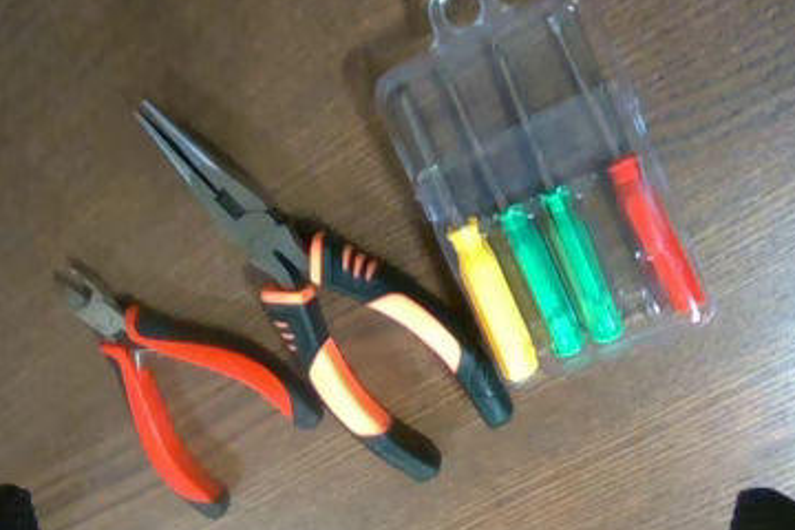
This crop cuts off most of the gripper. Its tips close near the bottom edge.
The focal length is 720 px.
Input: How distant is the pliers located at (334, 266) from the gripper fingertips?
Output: 6.1 inches
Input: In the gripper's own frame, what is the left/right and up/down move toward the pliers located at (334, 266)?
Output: left 0.6 inches and down 1.2 inches
